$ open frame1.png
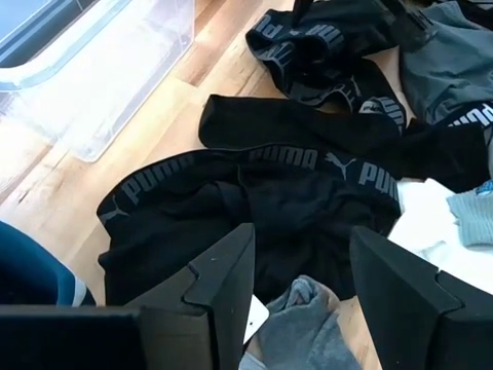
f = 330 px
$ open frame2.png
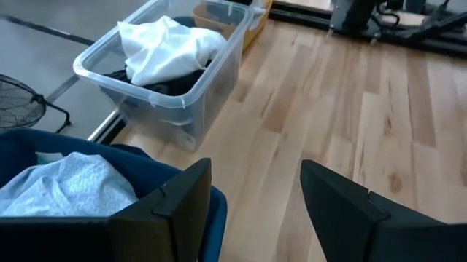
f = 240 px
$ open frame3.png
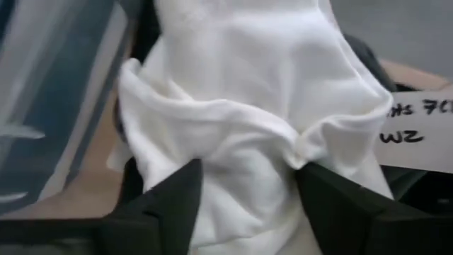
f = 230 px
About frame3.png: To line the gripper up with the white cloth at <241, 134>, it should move 0.6 cm to the left and 1.8 cm up.
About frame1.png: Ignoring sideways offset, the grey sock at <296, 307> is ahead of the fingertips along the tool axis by 14.1 cm.
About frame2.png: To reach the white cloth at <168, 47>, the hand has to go left.
